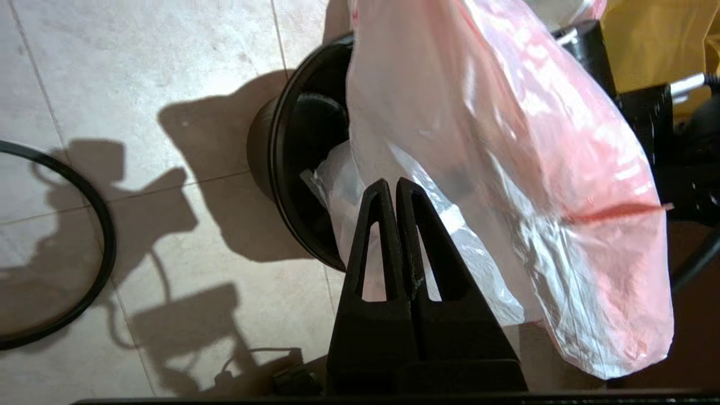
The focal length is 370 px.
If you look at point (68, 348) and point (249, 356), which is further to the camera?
point (249, 356)

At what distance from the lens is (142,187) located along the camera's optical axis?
498mm

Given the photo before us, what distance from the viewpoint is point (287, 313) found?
61.6cm

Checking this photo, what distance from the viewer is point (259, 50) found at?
1.783 feet

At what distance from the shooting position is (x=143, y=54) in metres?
0.479

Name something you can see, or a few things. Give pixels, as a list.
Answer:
- bin (293,168)

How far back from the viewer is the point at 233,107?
537mm

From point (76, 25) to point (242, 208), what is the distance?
0.299m

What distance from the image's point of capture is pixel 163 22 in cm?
48.4

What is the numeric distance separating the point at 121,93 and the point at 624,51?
72.0 centimetres

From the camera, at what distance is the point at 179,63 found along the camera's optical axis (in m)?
0.499

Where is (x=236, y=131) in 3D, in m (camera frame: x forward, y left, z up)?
(0.543, 0.184, 0.110)

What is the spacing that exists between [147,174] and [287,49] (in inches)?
10.73

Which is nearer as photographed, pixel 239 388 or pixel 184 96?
pixel 184 96

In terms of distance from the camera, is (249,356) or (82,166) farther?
(249,356)

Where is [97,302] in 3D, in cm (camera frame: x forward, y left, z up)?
(49.3, 35.6, -13.1)

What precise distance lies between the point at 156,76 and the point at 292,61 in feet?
0.629

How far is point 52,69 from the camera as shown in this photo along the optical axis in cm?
43.9
